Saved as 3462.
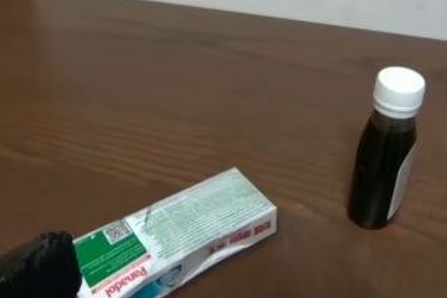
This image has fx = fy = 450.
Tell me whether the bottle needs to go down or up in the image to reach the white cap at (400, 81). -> up
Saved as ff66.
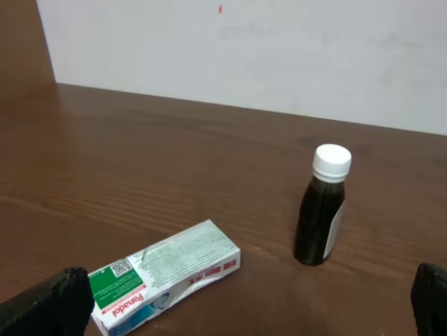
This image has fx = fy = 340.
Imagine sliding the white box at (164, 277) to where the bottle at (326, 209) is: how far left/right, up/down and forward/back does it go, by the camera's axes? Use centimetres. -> right: 13.2 / up: 4.9 / forward: 2.4
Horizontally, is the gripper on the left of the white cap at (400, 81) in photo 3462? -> Yes
